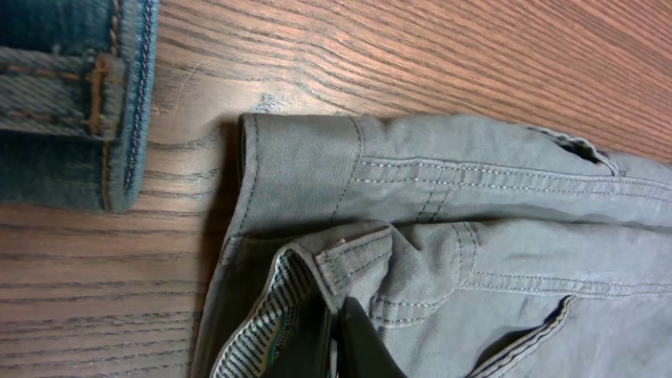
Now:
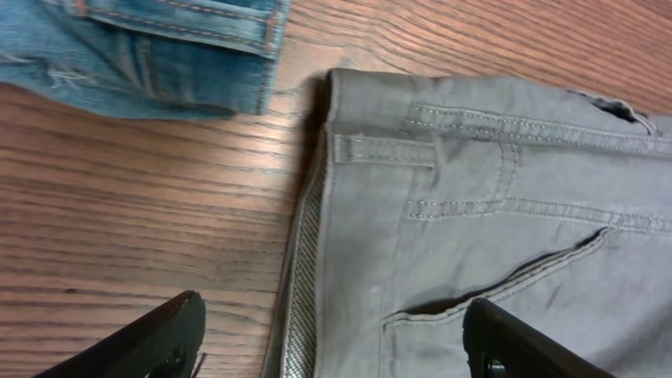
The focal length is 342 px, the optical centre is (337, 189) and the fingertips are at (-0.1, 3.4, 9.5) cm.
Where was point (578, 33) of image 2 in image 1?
[533, 59]
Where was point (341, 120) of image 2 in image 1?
[262, 187]
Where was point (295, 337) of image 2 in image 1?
out of view
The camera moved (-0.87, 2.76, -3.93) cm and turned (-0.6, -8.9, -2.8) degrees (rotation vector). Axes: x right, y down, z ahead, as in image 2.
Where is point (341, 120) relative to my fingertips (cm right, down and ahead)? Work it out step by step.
In image 1: (262, 187)
Lens distortion: small
Corrected for the turn = (262, 187) rotated by (0.6, 8.9, 2.8) degrees = (317, 181)
Shift in y = 181 - 120 = 61 px
Pixels from centre = 181 - 189 = -8 px
Depth = (focal length * move down - pixels from centre * move ahead) / shift = (342 * 2.76 - (-8) * (-3.93)) / 61 = (943.92 - 31.44) / 61 = 912.48 / 61 = 15.0 cm
Right of the camera = (x - centre x) * depth / focal length = (341 - 337) * 15.0 / 342 = 0.2 cm
Down from the camera = (y - centre y) * depth / focal length = (120 - 189) * 15.0 / 342 = -3.0 cm
Offset = (right, down, depth) - fingertips = (0.2, -3.0, 15.0) - (-0.1, 3.4, 9.5) = (0.3, -6.4, 5.5) cm
Would the fingertips close on that exact spot? no
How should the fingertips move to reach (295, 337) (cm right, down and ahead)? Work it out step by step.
In image 1: out of view, so can't triangulate
Depth by eye ≈ 16.2 cm
Right of the camera = (x - centre x) * depth / focal length = (295 - 337) * 16.2 / 342 = -2.0 cm
Down from the camera = (y - centre y) * depth / focal length = (337 - 189) * 16.2 / 342 = 7.0 cm
Offset = (right, down, depth) - fingertips = (-2.0, 7.0, 16.2) - (-0.1, 3.4, 9.5) = (-1.9, 3.6, 6.7) cm
Would the fingertips close on that exact spot? no
